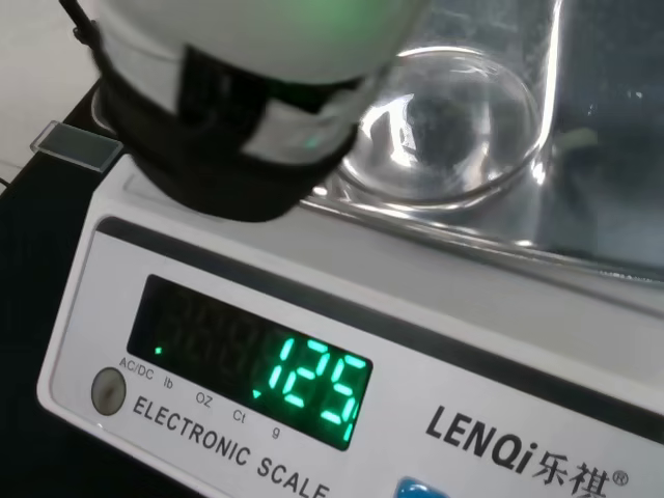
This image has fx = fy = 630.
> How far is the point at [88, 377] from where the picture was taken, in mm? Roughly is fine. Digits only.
189
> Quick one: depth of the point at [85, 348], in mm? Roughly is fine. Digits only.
189
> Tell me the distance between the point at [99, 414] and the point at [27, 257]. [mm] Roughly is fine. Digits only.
100
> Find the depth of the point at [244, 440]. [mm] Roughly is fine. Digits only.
167
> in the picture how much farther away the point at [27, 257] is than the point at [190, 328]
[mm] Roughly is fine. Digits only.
81
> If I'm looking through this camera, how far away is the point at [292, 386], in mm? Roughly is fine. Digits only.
164
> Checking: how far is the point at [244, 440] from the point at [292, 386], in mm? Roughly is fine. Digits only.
20
